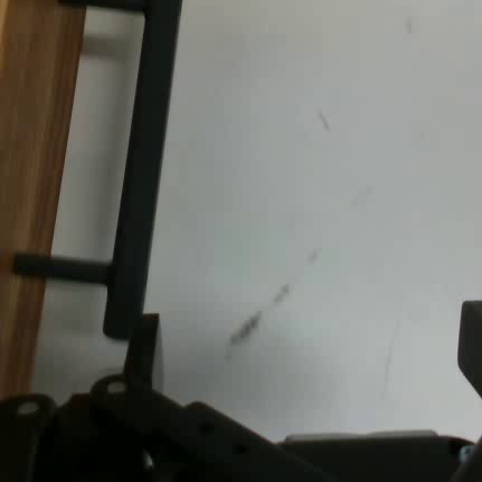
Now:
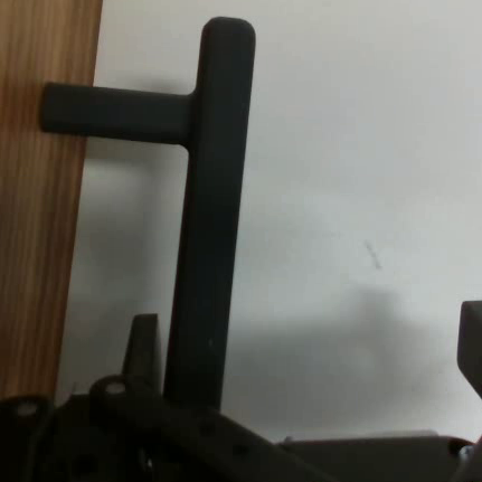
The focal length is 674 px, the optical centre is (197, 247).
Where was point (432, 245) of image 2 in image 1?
[366, 118]
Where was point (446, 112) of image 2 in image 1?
[377, 35]
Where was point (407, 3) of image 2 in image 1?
out of view
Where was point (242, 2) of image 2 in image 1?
out of view
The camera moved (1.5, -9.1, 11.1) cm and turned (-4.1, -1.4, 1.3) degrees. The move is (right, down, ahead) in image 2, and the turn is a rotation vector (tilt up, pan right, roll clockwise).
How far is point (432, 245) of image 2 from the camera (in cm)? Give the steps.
Same point in image 1: (366, 118)
Lens distortion: small
Without the rotation = (366, 118) rotated by (4.1, 1.4, -1.3) degrees = (383, 62)
Disparity in y = 62 - 245 = -183 px
Pixels from centre = 62 - 247 = -185 px
Depth = (focal length * move down - pixels from centre * move ahead) / disparity = (674 * (-9.1) - (-185) * 11.1) / (-183) = (-6133.4 - (-2053.5)) / (-183) = -4079.9 / (-183) = 22.3 cm
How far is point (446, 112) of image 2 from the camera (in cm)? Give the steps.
Same point in image 1: (377, 35)
Lens distortion: small
Without the rotation = (377, 35) rotated by (4.1, 1.4, -1.3) degrees = (394, -25)
Disparity in y = -25 - 112 = -137 px
Pixels from centre = -25 - 247 = -272 px
Depth = (focal length * move down - pixels from centre * move ahead) / disparity = (674 * (-9.1) - (-272) * 11.1) / (-137) = (-6133.4 - (-3019.2)) / (-137) = -3114.2 / (-137) = 22.7 cm
